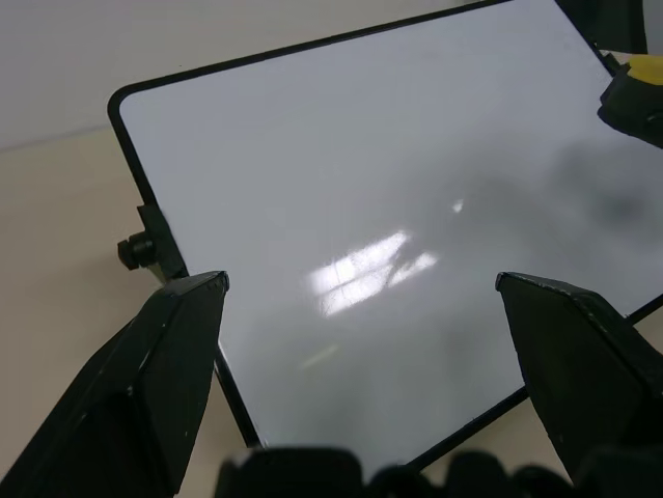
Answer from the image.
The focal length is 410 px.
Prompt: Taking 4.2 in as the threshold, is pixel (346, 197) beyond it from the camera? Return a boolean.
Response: true

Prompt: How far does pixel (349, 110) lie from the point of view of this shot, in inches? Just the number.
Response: 7.7

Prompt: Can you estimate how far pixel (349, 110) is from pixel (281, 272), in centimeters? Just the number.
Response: 8.6

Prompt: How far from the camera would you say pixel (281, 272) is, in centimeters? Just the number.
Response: 16.6

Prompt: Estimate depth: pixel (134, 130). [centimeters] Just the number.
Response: 16.6

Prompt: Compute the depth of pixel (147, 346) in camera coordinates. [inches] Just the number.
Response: 2.5

